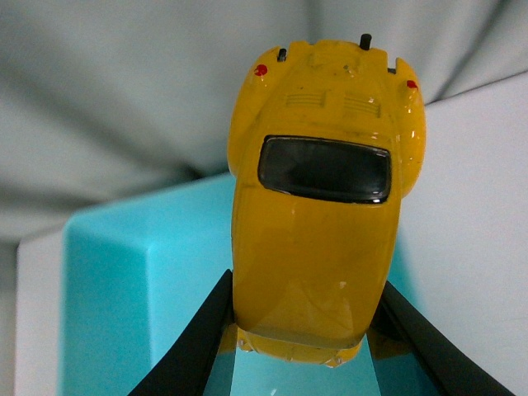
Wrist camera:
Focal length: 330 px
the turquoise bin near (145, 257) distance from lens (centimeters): 34
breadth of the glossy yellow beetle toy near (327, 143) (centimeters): 3
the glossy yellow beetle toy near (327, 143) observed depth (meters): 0.07
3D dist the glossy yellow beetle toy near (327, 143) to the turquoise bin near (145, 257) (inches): 12
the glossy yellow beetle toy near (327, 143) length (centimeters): 8
